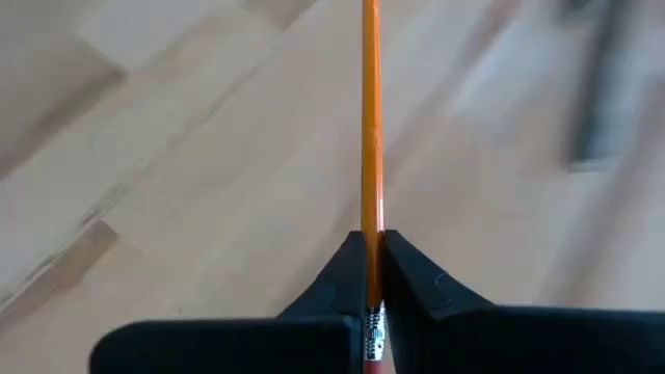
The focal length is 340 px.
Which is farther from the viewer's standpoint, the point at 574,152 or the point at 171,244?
the point at 574,152

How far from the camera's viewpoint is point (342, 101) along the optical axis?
0.163 m

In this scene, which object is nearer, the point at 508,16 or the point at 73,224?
the point at 73,224

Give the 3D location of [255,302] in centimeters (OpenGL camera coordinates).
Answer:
(-3.3, -4.4, -13.0)

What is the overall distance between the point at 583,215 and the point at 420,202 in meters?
0.078

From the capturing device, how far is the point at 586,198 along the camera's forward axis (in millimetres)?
158

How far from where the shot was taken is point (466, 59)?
17.8 cm

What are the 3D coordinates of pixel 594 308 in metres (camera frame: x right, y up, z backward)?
(0.111, -0.052, -0.145)

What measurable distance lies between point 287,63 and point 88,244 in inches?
4.60

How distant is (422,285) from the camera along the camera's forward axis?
6.8 cm

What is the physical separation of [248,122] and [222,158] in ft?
0.069

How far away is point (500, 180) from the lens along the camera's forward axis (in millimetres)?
157

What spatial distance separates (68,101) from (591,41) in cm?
27.3

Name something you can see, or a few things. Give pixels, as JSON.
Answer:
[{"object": "orange pencil", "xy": [371, 124]}]

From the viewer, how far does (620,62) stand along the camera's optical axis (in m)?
0.187

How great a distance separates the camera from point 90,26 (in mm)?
164

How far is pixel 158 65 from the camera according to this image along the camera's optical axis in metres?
0.160
